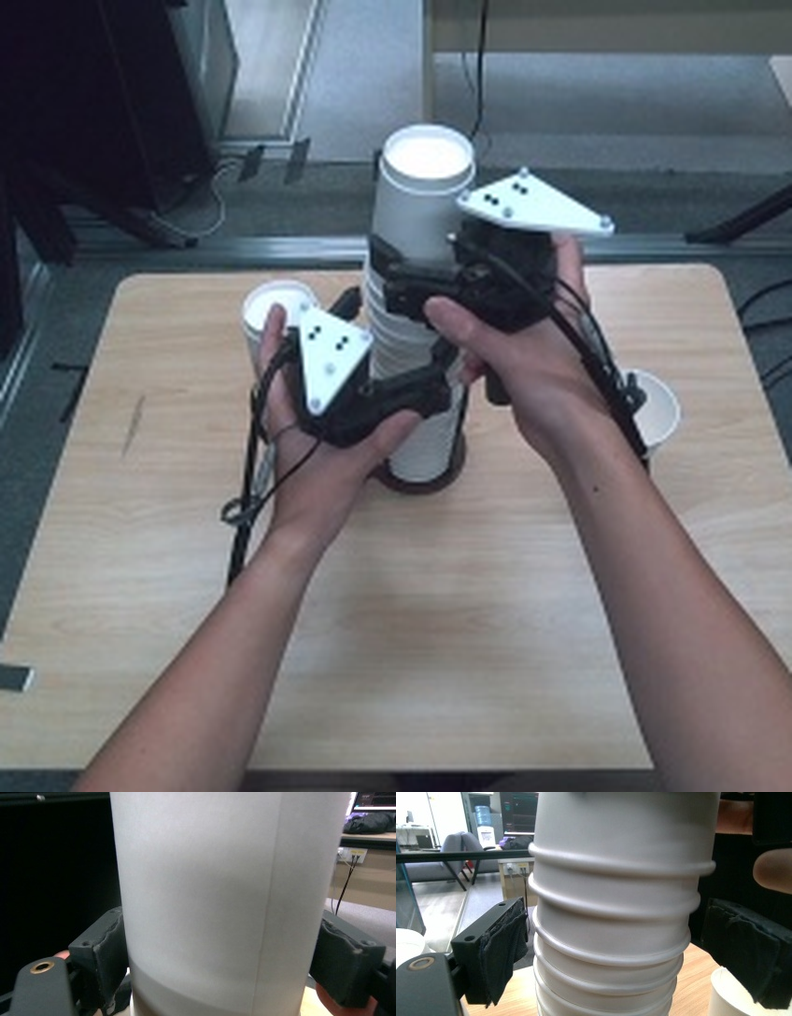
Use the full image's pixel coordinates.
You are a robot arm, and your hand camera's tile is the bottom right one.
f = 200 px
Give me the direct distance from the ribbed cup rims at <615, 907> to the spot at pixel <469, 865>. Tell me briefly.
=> Just about 399.8 cm.
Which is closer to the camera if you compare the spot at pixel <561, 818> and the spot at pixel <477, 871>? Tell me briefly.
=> The spot at pixel <561, 818> sits closer.
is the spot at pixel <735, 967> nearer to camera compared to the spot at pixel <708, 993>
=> yes
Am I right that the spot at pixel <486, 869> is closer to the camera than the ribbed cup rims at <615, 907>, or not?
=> no
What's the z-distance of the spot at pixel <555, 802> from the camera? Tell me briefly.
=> Estimated at 6.5 cm.
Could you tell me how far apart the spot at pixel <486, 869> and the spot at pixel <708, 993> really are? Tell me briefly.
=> About 331.2 cm.
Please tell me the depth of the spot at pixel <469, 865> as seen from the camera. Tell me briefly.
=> That's 339.6 cm.
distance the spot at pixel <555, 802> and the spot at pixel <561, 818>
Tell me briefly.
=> It comes to 0.6 cm.
